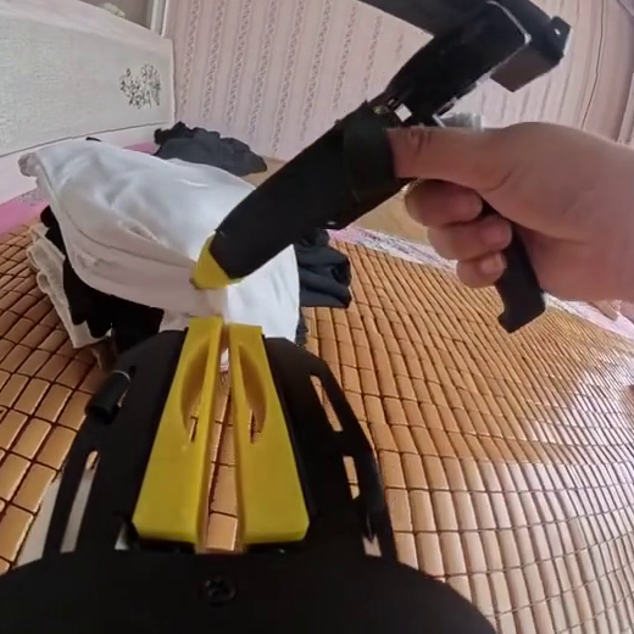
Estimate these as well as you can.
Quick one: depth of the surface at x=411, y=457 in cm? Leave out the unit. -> 31.6
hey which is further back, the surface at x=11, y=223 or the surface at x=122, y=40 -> surface at x=122, y=40
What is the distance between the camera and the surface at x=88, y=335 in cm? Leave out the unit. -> 24.5
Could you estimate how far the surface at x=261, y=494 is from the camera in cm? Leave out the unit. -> 6.6
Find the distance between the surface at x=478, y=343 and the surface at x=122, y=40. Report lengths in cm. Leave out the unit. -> 130.9
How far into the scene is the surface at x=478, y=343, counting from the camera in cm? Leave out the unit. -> 56.8
